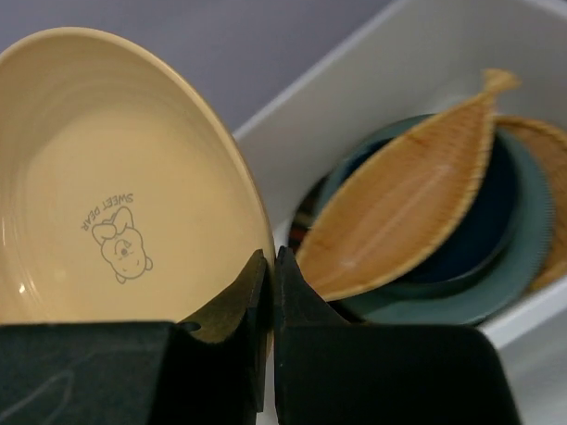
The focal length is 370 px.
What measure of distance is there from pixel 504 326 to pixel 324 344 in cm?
21.4

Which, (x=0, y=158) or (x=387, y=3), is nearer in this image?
(x=0, y=158)

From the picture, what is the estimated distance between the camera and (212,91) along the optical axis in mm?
504

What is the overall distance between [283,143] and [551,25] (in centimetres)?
24.1

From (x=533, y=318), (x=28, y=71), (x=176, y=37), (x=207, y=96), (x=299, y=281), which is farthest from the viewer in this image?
(x=207, y=96)

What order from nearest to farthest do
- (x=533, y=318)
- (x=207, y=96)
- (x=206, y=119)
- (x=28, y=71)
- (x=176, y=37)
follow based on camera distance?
(x=206, y=119) < (x=28, y=71) < (x=533, y=318) < (x=176, y=37) < (x=207, y=96)

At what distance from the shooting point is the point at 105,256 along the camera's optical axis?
19.1cm

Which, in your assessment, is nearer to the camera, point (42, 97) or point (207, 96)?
point (42, 97)

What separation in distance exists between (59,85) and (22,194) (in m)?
0.07

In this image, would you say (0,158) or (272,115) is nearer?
(0,158)

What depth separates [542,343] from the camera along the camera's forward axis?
0.32 meters

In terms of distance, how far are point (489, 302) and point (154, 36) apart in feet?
1.45

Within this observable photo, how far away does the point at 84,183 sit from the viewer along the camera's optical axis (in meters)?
0.19

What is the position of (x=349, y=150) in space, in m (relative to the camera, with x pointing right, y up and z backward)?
(0.078, 0.073, -0.431)

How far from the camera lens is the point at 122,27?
409 mm

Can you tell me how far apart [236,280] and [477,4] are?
34.8cm

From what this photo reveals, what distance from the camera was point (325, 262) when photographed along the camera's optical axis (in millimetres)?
327

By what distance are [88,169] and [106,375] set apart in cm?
18.2

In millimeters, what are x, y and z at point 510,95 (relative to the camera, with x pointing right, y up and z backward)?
(236, 121, -373)

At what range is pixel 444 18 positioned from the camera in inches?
13.39

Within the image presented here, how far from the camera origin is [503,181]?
0.30 m

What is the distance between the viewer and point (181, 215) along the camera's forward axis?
0.17 metres

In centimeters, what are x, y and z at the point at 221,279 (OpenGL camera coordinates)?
(-2.8, -3.0, -16.8)
